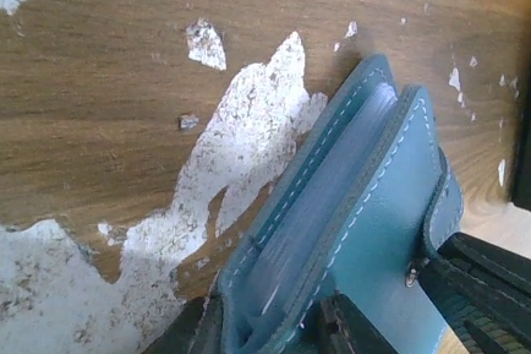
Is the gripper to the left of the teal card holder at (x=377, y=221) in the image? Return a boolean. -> true
